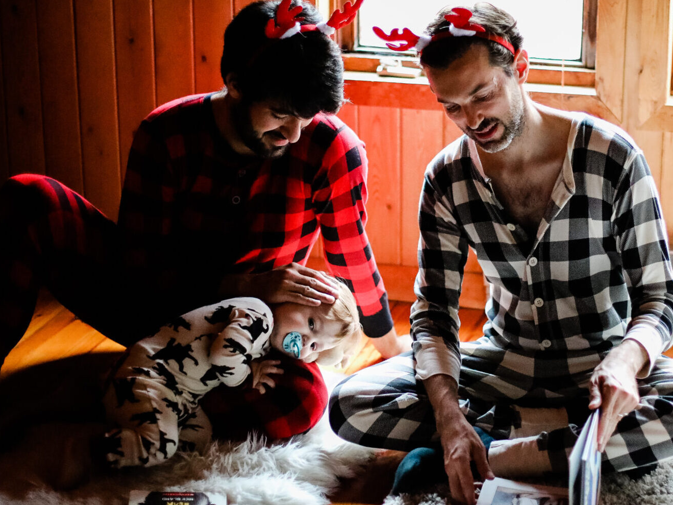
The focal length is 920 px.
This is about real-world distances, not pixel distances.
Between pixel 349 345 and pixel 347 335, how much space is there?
0.05m

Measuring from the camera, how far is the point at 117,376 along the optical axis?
1.91 m

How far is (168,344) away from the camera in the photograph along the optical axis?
1931 millimetres

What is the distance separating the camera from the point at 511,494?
5.55ft

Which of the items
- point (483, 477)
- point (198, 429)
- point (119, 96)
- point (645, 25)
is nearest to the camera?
point (483, 477)

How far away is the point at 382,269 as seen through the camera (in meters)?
2.95

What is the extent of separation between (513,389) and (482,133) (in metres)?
0.55

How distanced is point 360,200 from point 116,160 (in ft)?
3.90

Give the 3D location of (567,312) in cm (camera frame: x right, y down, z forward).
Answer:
(47, 12, 186)

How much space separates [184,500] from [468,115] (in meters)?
0.92

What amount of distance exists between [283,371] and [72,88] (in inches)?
57.4

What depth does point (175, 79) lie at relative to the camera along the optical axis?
9.58ft

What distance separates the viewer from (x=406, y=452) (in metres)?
1.98

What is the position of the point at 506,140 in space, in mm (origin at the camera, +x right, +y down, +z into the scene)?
(325, -215, 1750)

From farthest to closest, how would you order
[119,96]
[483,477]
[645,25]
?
[119,96], [645,25], [483,477]

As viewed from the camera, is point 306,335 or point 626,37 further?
point 626,37

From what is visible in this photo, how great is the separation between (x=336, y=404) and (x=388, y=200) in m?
1.07

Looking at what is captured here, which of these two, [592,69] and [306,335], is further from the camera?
[592,69]

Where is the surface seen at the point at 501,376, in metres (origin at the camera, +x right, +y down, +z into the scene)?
(0.35, 0.26, 1.94)

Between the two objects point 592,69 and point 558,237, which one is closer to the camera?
point 558,237

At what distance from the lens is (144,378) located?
1890 millimetres

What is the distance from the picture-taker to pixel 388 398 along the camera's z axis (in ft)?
6.27

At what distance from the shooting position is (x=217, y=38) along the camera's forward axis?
9.33ft
